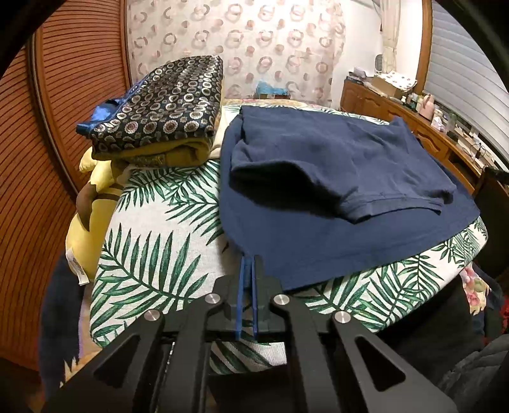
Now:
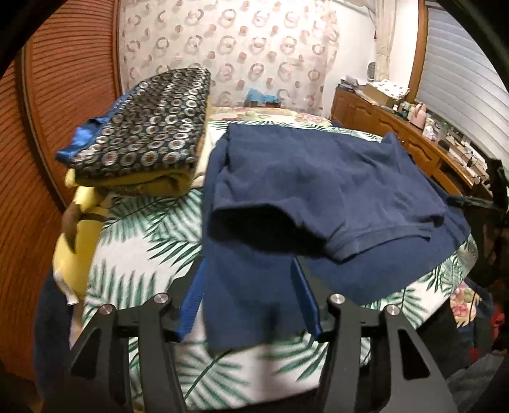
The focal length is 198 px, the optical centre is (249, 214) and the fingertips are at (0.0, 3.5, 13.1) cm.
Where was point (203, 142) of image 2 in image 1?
[219, 119]
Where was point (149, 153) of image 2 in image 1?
[169, 122]
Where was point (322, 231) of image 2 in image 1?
[336, 190]
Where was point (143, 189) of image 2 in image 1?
[162, 159]
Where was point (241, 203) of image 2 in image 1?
[258, 162]
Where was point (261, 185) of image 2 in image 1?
[276, 150]
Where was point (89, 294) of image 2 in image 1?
[102, 256]
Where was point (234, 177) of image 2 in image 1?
[250, 146]
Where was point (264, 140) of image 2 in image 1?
[277, 118]
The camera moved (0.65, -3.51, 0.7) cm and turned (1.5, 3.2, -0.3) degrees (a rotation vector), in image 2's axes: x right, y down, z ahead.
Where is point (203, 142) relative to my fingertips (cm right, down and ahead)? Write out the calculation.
Same point in image 1: (219, 119)
Lens distortion: too large to triangulate
Depth by eye: about 27.5 cm
Right of the camera: about -6.8 cm
Down from the camera: about -10.7 cm
From the fingertips = (right, down, depth) - fingertips = (-6.8, -10.7, 27.5) - (0.0, 3.5, 13.1) = (-6.8, -14.2, 14.4) cm
Between the fingers? no
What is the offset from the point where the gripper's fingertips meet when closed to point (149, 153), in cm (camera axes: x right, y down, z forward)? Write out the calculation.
Same point in image 1: (169, 122)
Lens distortion: too large to triangulate
Depth by eye: about 18.4 cm
Right of the camera: about -10.6 cm
Down from the camera: about -6.5 cm
From the fingertips = (right, down, depth) - fingertips = (-10.6, -6.5, 18.4) - (0.0, 3.5, 13.1) = (-10.6, -10.0, 5.3) cm
Between the fingers? no
